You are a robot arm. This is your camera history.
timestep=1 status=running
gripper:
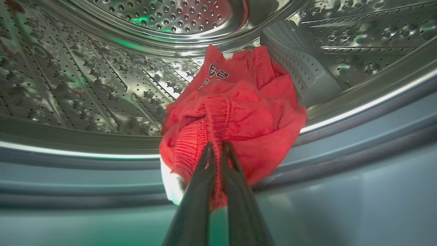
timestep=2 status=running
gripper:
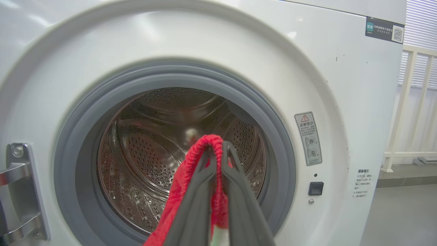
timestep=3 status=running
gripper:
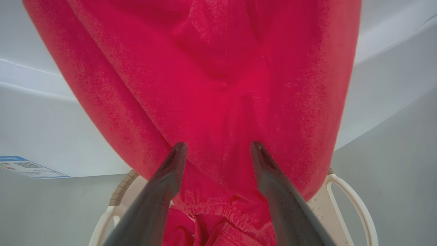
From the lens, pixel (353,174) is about 35.9cm away.
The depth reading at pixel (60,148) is 20.5cm.
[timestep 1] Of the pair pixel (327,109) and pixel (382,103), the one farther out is pixel (327,109).
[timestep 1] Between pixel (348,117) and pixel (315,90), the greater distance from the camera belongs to pixel (315,90).
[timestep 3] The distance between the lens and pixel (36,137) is 17.4cm.
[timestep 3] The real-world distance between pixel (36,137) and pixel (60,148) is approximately 3.6cm.
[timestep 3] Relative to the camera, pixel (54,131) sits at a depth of 17.0cm.
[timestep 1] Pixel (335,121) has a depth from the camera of 11.8cm.
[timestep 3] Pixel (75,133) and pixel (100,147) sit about 4.8cm from each other.
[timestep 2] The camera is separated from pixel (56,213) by 19.0cm.
